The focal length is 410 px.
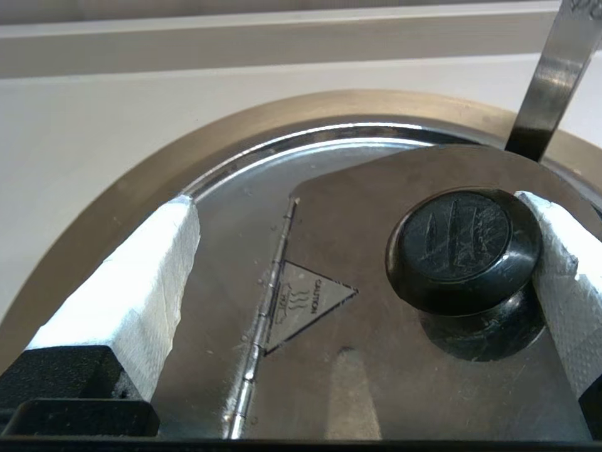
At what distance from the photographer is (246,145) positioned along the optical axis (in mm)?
228

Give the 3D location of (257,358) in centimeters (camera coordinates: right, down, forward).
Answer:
(-1.6, 4.9, 15.0)

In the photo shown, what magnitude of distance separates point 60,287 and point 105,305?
0.361ft

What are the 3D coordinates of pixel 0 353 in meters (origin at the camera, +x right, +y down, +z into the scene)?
(-0.113, 0.048, 0.157)

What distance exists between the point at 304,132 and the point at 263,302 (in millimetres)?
107

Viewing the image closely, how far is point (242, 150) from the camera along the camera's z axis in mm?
226

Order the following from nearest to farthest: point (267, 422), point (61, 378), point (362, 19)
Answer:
1. point (61, 378)
2. point (267, 422)
3. point (362, 19)

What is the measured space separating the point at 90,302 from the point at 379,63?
260 millimetres

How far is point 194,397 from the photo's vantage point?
14.3 cm

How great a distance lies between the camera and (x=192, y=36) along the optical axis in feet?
0.932

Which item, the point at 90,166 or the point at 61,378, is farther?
the point at 90,166

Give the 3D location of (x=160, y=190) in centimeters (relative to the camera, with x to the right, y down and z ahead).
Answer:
(-7.1, -1.8, 21.0)

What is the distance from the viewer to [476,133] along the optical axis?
218 mm

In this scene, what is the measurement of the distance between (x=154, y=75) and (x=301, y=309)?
0.740 ft

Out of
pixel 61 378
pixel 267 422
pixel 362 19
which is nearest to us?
pixel 61 378

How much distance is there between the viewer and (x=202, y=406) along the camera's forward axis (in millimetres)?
141

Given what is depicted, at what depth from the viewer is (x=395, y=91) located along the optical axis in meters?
0.249

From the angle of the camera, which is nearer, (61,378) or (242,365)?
(61,378)

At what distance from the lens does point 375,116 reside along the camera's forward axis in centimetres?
23.5

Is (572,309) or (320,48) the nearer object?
(572,309)

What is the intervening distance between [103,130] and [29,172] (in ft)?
0.158

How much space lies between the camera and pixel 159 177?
0.709 ft

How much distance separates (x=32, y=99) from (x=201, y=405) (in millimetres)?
258
